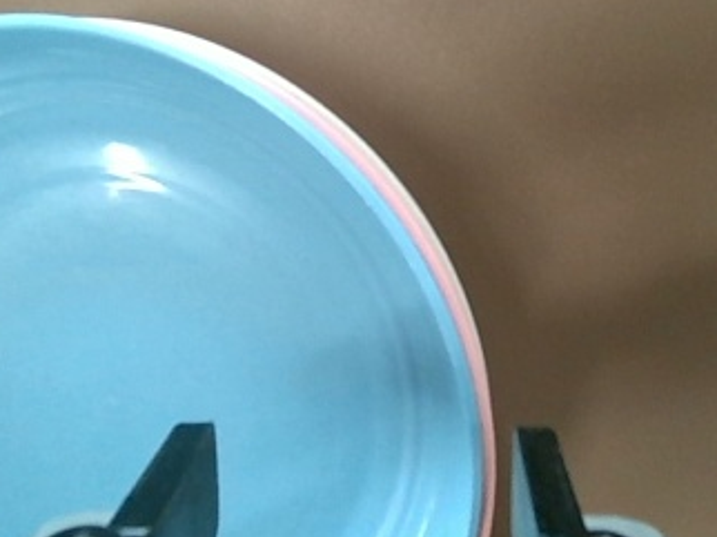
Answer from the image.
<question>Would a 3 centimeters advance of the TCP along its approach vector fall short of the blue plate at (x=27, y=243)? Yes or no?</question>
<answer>Yes.</answer>
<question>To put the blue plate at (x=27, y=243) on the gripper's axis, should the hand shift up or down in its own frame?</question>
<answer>Up.</answer>
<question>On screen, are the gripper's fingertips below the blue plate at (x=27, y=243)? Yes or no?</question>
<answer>Yes.</answer>
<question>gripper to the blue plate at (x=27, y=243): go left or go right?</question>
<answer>Left.</answer>
